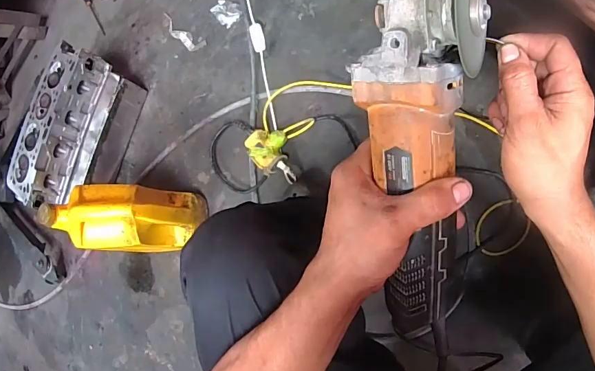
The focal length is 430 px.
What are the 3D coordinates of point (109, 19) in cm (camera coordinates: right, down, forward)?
(-62.6, -49.2, 118.3)

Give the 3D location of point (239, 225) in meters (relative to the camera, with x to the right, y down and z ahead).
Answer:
(-0.054, 0.037, 0.390)

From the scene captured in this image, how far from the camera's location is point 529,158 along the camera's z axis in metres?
0.239

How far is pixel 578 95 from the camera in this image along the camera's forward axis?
0.221 meters

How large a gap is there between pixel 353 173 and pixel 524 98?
0.129 metres

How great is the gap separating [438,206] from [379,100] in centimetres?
7.5

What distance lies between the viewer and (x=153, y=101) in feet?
3.435

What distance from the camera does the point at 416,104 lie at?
9.41 inches

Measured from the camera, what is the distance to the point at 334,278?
0.940ft

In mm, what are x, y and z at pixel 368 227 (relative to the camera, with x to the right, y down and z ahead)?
(45, 28, 272)

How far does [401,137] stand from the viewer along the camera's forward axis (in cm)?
26.0

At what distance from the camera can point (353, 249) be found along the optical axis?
278 mm

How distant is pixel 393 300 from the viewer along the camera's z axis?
13.04 inches

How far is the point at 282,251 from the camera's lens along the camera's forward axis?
373 mm
